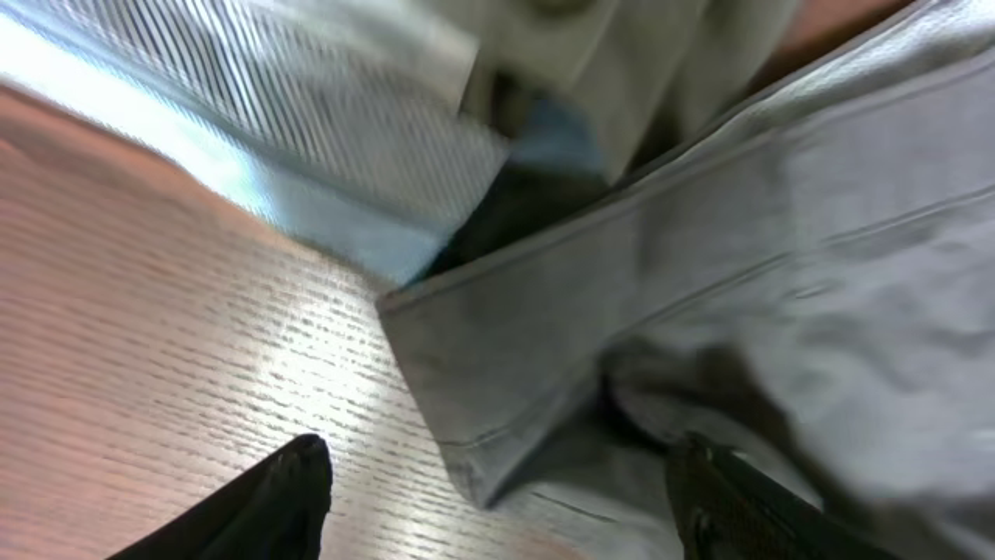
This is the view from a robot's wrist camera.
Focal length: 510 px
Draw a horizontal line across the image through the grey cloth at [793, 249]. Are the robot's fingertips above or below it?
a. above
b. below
b. below
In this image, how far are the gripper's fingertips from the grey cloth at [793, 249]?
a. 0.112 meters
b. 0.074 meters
a. 0.112 meters
